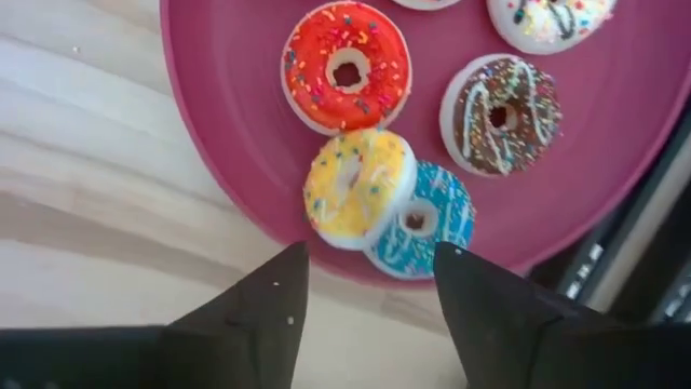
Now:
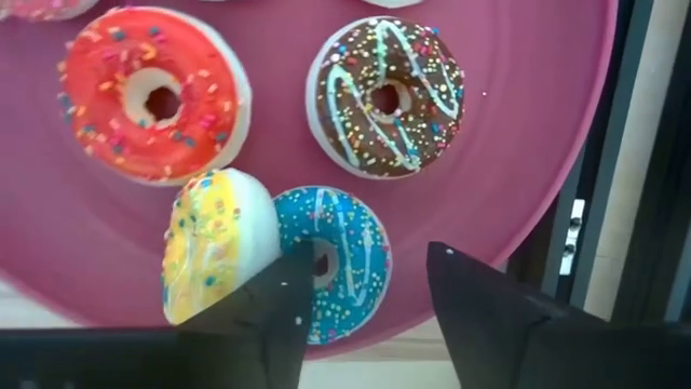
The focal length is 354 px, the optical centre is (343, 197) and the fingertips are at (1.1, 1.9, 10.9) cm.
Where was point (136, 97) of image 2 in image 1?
[332, 65]
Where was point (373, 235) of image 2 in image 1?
[469, 211]
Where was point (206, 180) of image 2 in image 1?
[384, 136]
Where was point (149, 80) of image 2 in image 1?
[347, 56]
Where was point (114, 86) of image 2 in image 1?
[328, 54]
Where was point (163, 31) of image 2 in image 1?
[377, 27]
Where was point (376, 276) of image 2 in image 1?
[464, 241]
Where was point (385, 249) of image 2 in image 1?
[473, 224]
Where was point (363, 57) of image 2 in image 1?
[500, 82]
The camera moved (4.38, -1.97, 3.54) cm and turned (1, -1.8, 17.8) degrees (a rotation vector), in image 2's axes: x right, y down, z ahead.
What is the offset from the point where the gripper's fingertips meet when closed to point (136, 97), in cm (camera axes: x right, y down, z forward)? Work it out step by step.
Same point in image 1: (332, 65)
Lens distortion: small
With the camera's turn undone = (332, 65) rotated by (-1, 1.8, -17.8) degrees = (304, 80)
Disparity in x = 304 - 136 = 168 px
Pixels from centre = 304 - 343 = -39 px
Depth = (focal length * move right - pixels from centre * move ahead) / disparity = (354 * 4.38 - (-39) * 3.54) / 168 = (1550.52 - (-138.06)) / 168 = 1688.58 / 168 = 10.1 cm
Right of the camera = (x - centre x) * depth / focal length = (136 - 343) * 10.1 / 354 = -5.9 cm
Down from the camera = (y - centre y) * depth / focal length = (97 - 197) * 10.1 / 354 = -2.9 cm
Offset = (right, down, depth) - fingertips = (-5.9, -2.9, 10.1) - (1.1, 1.9, 10.9) = (-7.0, -4.8, -0.8) cm
Between the fingers? no
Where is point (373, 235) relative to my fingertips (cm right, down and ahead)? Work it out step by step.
Same point in image 1: (469, 211)
Lens distortion: small
With the camera's turn undone = (469, 211) rotated by (-1, 1.8, -17.8) degrees = (481, 176)
Disparity in x = 481 - 373 = 108 px
Pixels from centre = 481 - 343 = 138 px
Depth = (focal length * move right - pixels from centre * move ahead) / disparity = (354 * 4.38 - 138 * 3.54) / 108 = (1550.52 - 488.52) / 108 = 1062 / 108 = 9.8 cm
Right of the camera = (x - centre x) * depth / focal length = (373 - 343) * 9.8 / 354 = 0.8 cm
Down from the camera = (y - centre y) * depth / focal length = (235 - 197) * 9.8 / 354 = 1.1 cm
Offset = (right, down, depth) - fingertips = (0.8, 1.1, 9.8) - (1.1, 1.9, 10.9) = (-0.3, -0.8, -1.1) cm
Between the fingers? maybe
